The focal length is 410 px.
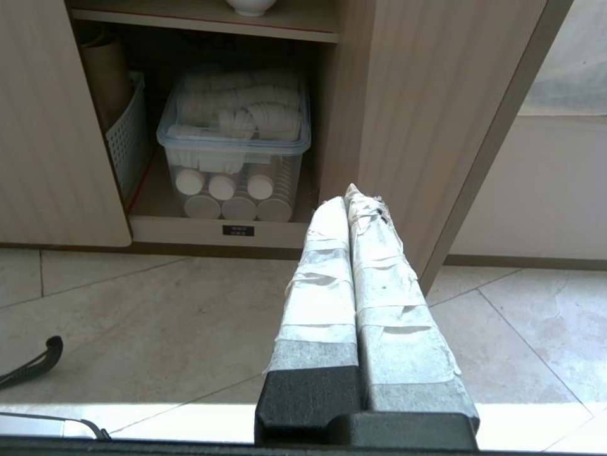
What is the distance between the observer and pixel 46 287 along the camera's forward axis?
88.1cm

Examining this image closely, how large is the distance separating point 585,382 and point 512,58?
2.823 feet

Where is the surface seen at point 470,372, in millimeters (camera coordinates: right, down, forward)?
(338, 291, 814)

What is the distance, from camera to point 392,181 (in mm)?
443

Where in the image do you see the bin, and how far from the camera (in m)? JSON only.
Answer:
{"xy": [236, 151], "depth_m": 0.797}

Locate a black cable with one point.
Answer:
(2,377)

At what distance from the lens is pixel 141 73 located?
1.019 m

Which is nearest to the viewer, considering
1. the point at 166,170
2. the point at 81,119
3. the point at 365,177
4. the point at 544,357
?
the point at 365,177

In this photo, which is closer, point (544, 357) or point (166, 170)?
point (544, 357)

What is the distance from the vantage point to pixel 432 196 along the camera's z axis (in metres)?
0.351

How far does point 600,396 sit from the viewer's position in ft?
2.647

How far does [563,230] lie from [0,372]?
1.205 meters

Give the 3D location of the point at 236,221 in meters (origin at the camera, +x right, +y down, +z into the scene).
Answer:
(-0.148, -0.014, 0.900)

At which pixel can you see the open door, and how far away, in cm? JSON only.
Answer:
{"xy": [432, 126], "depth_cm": 34.4}

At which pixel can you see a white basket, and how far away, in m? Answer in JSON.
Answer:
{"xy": [126, 140], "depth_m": 0.914}

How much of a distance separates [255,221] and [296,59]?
484 mm

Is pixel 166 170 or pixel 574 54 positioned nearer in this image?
pixel 574 54

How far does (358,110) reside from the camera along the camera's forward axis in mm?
557

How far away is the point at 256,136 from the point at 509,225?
0.605 metres

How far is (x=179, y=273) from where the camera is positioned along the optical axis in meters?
0.934

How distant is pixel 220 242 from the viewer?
3.058ft
